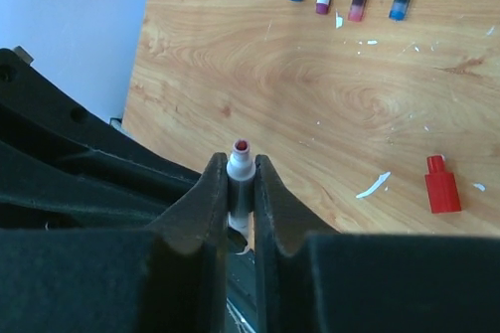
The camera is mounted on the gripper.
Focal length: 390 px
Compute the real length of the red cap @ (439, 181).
3.3 centimetres
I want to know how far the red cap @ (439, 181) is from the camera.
22.6 centimetres
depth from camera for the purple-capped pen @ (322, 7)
32.8 centimetres
